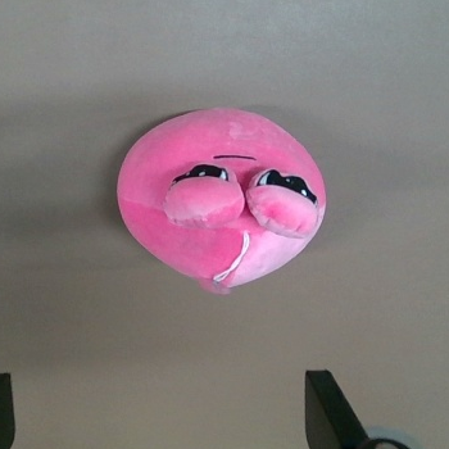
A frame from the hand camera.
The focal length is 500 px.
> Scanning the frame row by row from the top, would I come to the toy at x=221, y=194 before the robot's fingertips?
yes
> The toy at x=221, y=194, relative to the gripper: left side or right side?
right
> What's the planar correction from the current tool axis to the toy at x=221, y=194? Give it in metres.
right: 0.032, then up: 0.044
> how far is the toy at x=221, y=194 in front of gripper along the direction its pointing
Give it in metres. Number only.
0.169
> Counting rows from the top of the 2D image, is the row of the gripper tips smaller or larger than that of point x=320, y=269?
larger
